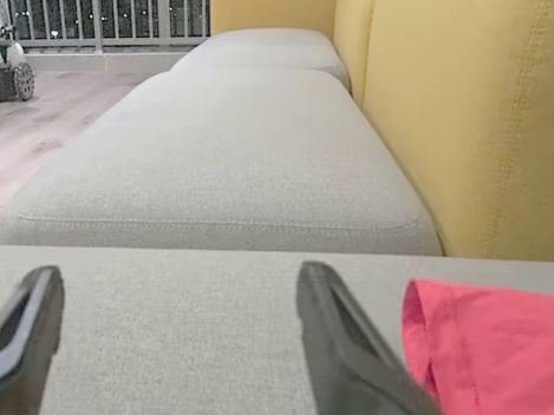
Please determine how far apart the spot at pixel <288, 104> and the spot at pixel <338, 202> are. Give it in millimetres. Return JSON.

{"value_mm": 452}

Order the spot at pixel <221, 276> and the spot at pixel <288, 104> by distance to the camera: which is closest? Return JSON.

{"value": "spot at pixel <221, 276>"}

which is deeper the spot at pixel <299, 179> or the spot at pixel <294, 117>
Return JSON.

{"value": "spot at pixel <294, 117>"}

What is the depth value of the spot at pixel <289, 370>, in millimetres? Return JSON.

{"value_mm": 354}

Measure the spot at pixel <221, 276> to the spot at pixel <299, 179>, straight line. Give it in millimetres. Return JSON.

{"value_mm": 313}

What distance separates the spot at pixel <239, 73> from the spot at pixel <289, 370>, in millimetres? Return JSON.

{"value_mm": 1146}

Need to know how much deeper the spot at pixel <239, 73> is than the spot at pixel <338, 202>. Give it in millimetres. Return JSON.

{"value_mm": 694}

